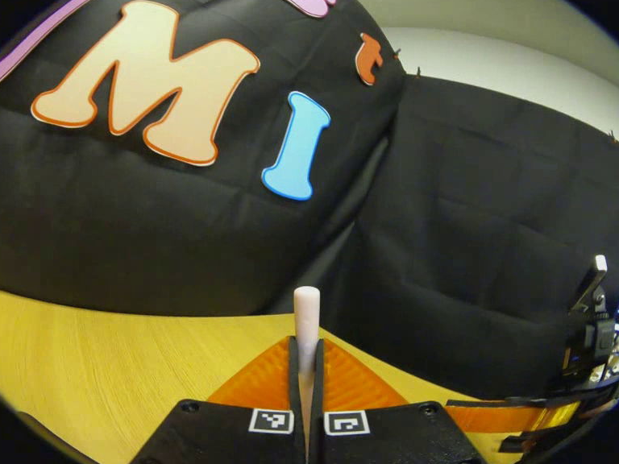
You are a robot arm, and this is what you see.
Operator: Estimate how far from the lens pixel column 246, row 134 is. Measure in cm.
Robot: 48.9 cm
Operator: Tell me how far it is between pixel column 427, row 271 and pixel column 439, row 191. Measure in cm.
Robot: 30.6 cm
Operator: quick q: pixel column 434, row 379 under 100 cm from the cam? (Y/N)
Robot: Y
